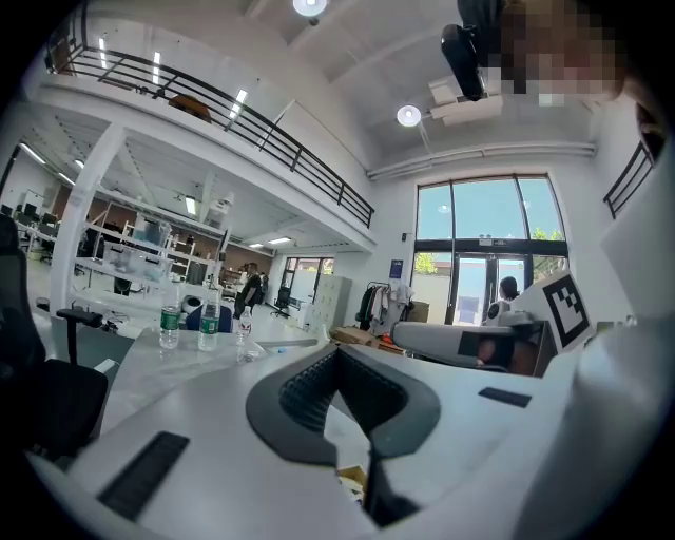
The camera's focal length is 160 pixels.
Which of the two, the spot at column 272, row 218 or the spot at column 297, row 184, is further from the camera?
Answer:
spot at column 272, row 218
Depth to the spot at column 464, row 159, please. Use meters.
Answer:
2.86
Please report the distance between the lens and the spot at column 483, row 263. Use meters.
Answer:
2.61
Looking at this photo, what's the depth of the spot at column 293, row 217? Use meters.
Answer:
3.45
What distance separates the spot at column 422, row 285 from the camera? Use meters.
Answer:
3.39
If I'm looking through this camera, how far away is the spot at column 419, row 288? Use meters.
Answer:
3.42
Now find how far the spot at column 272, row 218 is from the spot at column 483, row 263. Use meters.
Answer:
4.94
